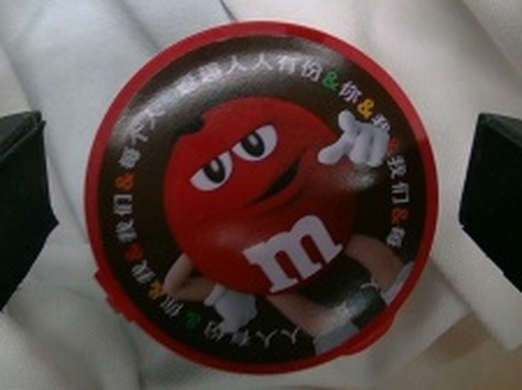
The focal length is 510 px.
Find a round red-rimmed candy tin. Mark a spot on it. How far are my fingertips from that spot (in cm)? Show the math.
Where the fingertips would meet: pixel (265, 146), depth ~ 11.2 cm
Round red-rimmed candy tin: pixel (263, 196), depth ~ 8.8 cm
Ahead = object depth - fingertip depth = 8.8 - 11.2 = -2.4 cm
Right of the fingertips ~ -0.2 cm
Down from the fingertips ~ 0.8 cm
Total distance = sqrt(ahead**2 + right**2 + down**2) = sqrt((-2.4)**2 + (-0.2)**2 + 0.8**2) = 2.5 cm
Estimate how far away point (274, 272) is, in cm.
8.9
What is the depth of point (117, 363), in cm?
11.9
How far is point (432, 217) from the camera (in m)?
0.091
